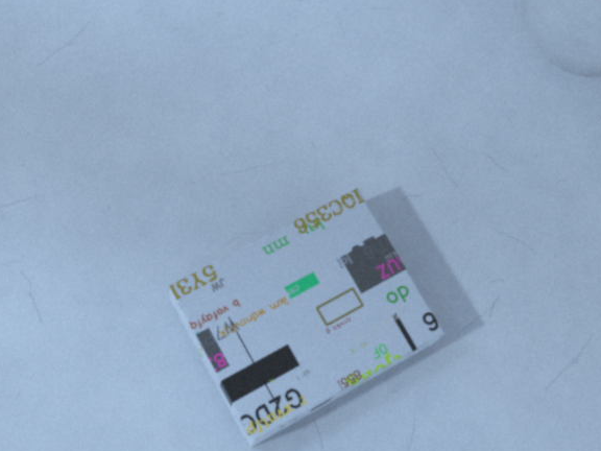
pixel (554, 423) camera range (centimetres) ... 46
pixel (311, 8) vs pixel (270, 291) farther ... pixel (311, 8)
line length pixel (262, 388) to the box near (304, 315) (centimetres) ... 3
